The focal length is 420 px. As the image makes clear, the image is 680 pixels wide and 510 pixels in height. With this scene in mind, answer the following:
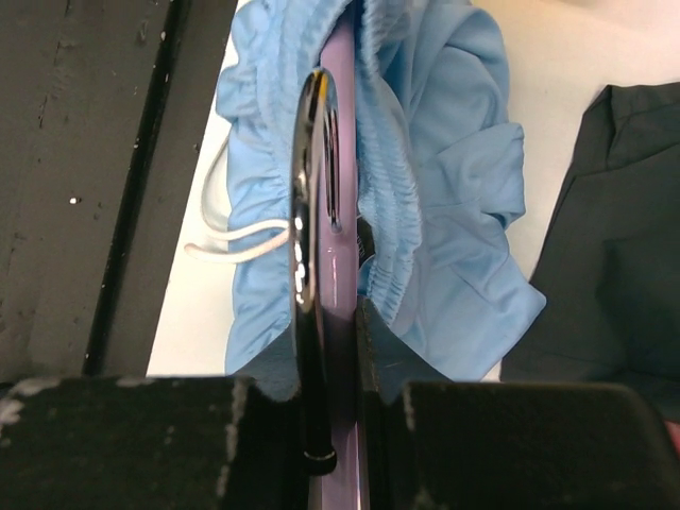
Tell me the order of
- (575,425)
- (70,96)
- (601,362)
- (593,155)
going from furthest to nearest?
(593,155)
(601,362)
(70,96)
(575,425)

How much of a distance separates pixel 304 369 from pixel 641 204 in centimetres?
36.8

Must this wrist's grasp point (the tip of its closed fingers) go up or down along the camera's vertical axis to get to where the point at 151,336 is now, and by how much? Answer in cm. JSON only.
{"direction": "down", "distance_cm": 4.2}

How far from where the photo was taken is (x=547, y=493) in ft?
0.097

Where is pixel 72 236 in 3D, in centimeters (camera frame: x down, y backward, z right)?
(-1.5, -28.7, -19.0)

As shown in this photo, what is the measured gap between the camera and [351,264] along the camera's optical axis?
0.412 ft

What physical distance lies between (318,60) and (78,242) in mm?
233

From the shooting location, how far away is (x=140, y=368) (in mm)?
309

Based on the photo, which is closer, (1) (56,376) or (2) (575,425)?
(2) (575,425)

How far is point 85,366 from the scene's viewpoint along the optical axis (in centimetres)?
29.8

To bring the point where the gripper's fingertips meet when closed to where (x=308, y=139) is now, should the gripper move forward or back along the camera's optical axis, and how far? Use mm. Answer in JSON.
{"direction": "back", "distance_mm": 66}

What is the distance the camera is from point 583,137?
0.344 metres

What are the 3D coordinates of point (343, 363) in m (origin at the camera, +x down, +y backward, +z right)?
(0.030, -0.117, 0.000)

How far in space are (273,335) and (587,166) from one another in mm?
290

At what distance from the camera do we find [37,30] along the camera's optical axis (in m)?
0.271

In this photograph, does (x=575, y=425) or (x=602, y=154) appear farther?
(x=602, y=154)

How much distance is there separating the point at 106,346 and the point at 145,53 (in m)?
0.212

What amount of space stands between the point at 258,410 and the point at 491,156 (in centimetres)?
28.4

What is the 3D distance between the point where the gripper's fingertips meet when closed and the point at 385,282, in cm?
8.0

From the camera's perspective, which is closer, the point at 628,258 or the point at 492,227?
the point at 492,227

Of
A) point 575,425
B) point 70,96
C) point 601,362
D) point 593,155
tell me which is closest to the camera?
point 575,425

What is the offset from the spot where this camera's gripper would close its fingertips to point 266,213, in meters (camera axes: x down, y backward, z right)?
(-0.049, -0.153, -0.056)

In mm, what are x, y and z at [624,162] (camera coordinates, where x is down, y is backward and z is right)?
(-81, -349, 237)

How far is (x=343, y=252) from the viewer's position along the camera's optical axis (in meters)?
0.124

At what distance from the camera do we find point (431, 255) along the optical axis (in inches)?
12.41

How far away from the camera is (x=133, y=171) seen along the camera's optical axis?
0.962ft
